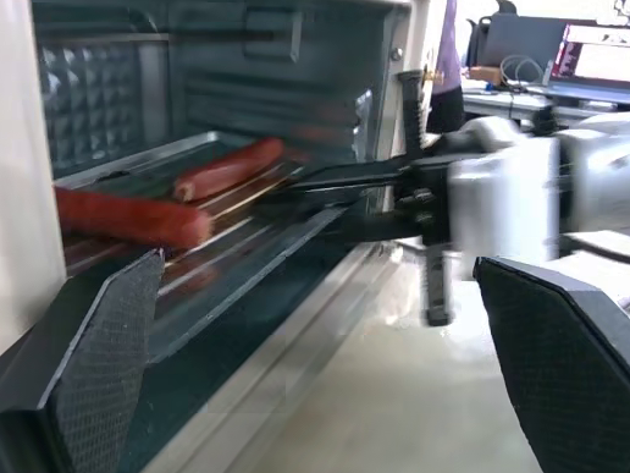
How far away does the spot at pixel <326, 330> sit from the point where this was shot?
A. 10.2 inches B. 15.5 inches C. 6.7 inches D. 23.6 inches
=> A. 10.2 inches
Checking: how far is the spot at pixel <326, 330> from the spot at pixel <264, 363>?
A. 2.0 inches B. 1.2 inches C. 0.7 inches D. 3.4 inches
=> A. 2.0 inches
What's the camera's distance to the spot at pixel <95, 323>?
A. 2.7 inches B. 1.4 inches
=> A. 2.7 inches
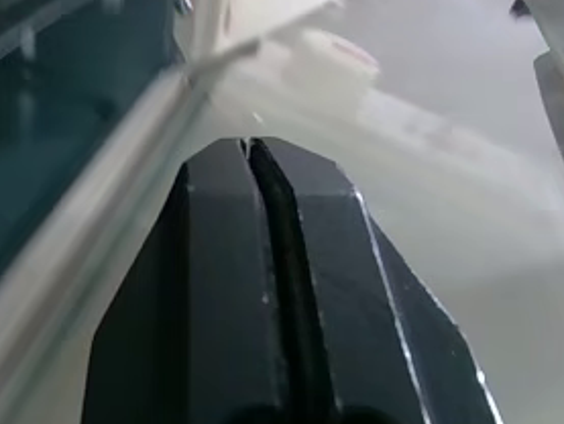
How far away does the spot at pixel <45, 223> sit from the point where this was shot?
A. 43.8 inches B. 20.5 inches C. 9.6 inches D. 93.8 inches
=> C. 9.6 inches
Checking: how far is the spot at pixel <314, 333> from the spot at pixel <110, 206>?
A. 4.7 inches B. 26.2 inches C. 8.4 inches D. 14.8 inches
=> C. 8.4 inches
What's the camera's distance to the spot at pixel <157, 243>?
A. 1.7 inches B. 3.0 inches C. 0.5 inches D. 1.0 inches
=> B. 3.0 inches
